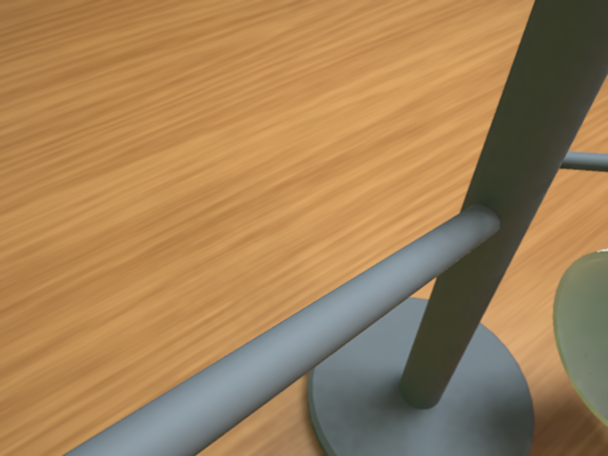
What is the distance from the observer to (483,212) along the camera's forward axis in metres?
0.183

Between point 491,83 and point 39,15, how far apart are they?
511 mm

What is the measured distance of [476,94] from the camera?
53.8 cm

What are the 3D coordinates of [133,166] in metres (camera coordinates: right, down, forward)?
(-0.145, -0.052, 0.459)

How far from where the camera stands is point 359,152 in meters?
0.477

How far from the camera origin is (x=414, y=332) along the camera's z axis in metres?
0.344

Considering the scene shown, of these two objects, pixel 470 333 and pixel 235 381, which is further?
pixel 470 333

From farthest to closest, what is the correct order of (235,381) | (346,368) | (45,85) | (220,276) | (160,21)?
(160,21)
(45,85)
(220,276)
(346,368)
(235,381)

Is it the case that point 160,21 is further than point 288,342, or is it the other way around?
point 160,21

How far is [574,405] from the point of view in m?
0.329

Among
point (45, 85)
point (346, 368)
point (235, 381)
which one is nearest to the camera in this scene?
point (235, 381)

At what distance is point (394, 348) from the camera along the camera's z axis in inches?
13.25

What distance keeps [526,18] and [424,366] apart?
52.4 centimetres

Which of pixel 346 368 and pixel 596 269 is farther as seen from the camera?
pixel 346 368

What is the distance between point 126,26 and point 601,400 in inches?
23.01

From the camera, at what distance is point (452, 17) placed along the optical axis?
63.7 centimetres

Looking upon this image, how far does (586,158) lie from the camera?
0.173 meters

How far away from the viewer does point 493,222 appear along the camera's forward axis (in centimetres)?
18.4

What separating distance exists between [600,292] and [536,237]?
17.4cm

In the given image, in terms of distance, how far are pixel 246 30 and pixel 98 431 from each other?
1.490 ft

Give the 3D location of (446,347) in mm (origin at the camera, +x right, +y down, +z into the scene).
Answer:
(67, 57, 256)

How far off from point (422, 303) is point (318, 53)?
331mm

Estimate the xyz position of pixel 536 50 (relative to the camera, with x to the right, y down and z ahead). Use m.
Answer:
(0.062, -0.048, 0.145)
